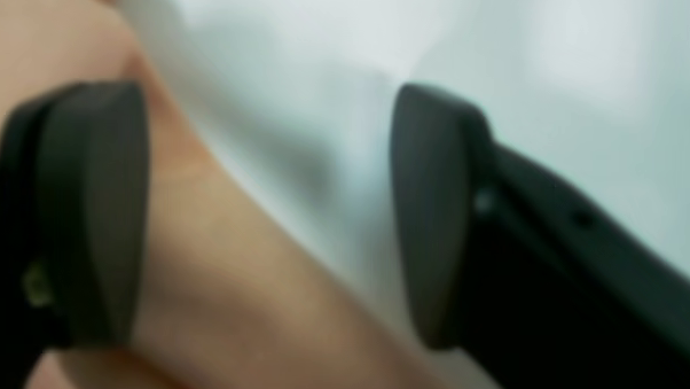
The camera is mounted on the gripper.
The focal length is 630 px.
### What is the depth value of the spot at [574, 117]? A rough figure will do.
119 mm

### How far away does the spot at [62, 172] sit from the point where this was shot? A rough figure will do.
77 mm

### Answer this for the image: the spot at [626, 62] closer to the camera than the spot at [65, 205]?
no

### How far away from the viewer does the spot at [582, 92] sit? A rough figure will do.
119 mm

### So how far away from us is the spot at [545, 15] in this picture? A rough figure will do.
121 mm

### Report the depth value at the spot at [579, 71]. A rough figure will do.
119 mm

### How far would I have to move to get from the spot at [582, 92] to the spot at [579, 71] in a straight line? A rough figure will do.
4 mm

